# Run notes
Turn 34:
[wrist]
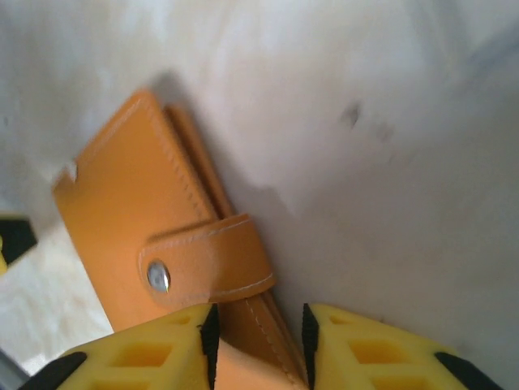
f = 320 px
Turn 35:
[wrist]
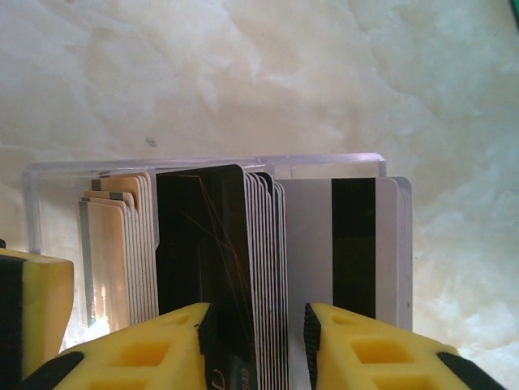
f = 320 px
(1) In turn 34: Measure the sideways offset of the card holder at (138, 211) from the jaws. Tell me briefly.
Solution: Just about 4.0 cm to the left.
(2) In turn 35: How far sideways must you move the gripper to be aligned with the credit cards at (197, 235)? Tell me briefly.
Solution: Estimate: 1.8 cm to the left.
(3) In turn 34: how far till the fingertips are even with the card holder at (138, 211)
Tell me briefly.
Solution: Estimated 2.3 cm.
